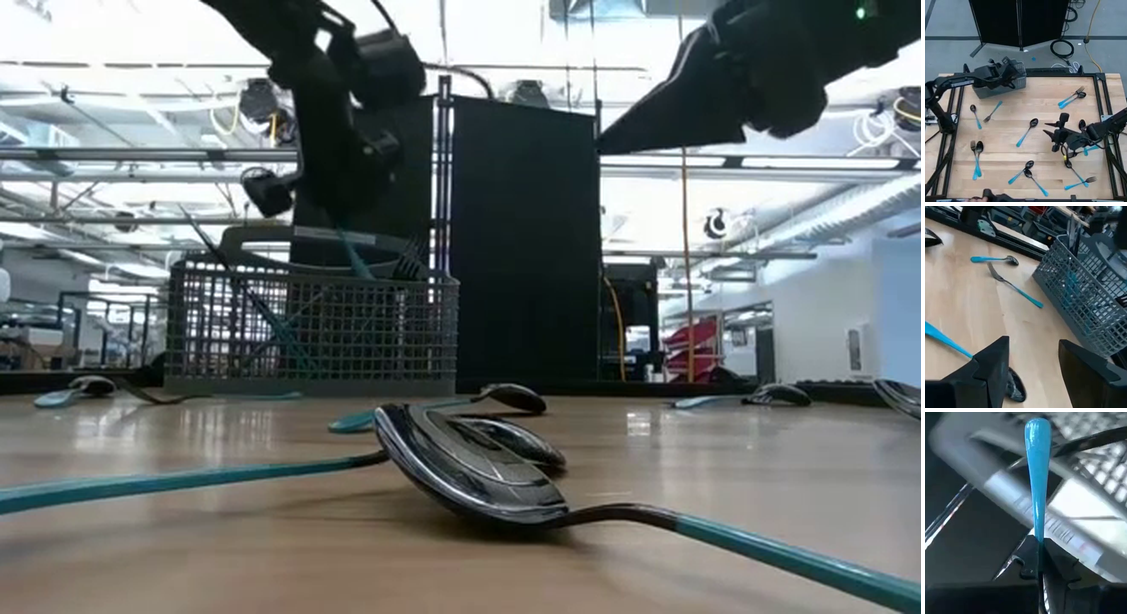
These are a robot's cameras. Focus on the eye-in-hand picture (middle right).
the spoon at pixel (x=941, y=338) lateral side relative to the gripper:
Left
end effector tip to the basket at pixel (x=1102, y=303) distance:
35 cm
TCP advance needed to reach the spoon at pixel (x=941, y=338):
14 cm
